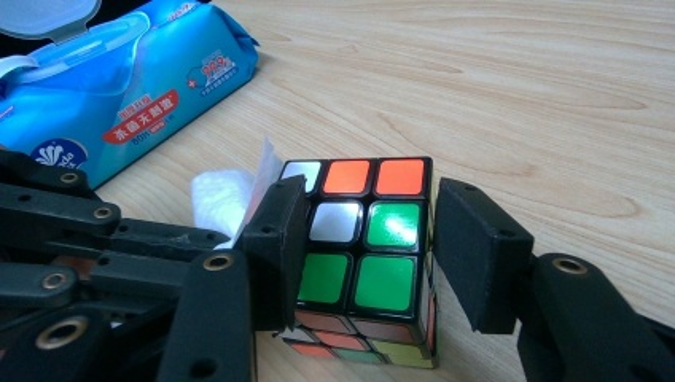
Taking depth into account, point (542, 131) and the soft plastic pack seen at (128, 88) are ten inches apart.
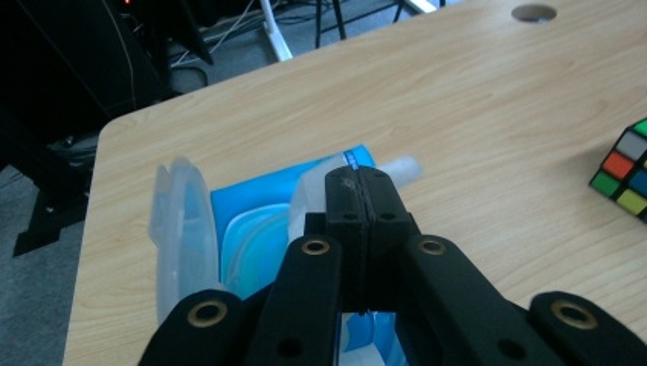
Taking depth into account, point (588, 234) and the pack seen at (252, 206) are nine inches apart.
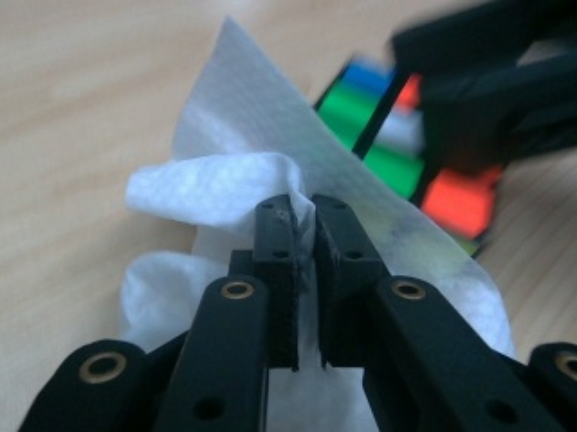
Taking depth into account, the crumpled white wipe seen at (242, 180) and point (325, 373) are two inches apart.
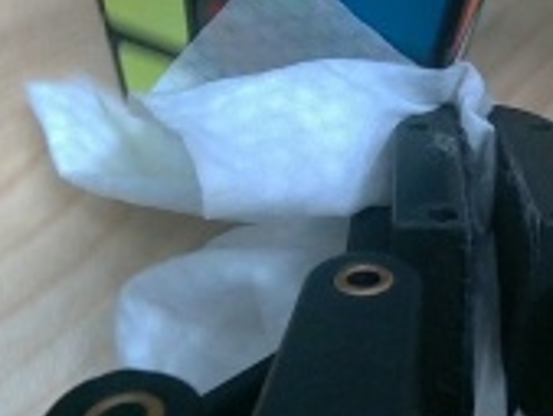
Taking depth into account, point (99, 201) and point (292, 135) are two inches apart.
